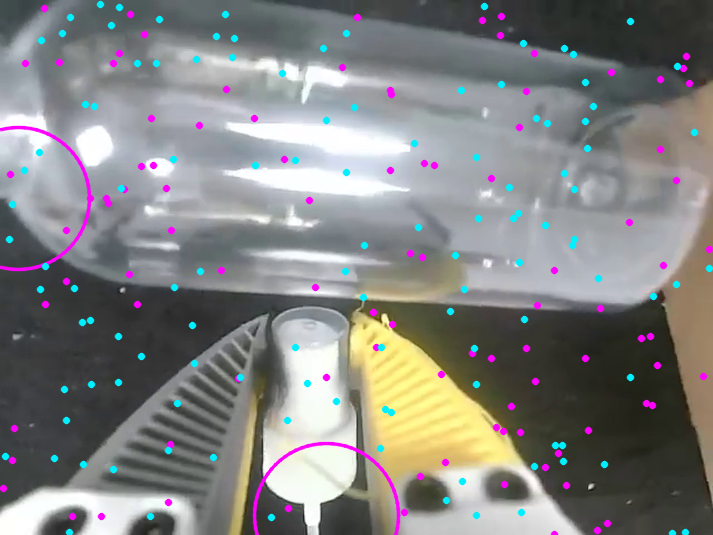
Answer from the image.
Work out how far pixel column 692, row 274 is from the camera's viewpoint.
0.122m
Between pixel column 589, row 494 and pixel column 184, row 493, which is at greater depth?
pixel column 589, row 494
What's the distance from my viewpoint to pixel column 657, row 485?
0.159m
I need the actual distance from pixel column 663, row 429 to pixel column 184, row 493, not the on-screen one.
0.138m
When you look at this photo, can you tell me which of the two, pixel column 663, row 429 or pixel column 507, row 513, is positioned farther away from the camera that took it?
pixel column 663, row 429
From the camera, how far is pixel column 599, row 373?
0.139m
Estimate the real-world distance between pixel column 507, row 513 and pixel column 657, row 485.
0.118m
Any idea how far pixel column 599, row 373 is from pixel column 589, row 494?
0.046m
